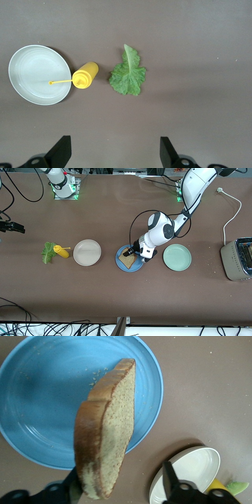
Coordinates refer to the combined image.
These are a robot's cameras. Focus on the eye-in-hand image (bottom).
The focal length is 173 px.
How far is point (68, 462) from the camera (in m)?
0.234
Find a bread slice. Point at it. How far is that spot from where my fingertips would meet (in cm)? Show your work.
Where the fingertips would meet: at (124, 468), depth ≈ 16.4 cm
Bread slice: at (108, 427), depth ≈ 10.5 cm
Forward = object depth - fingertip depth = 10.5 - 16.4 = -5.9 cm
Right of the fingertips ≈ -0.6 cm
Down from the fingertips ≈ -4.7 cm
Total distance = sqrt(forward^2 + right^2 + down^2) = sqrt((-5.9)^2 + (-0.6)^2 + (-4.7)^2) = 7.6 cm
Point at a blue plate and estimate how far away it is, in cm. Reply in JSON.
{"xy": [40, 392], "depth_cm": 19.5}
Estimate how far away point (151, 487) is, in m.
0.354
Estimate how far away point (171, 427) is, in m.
0.327
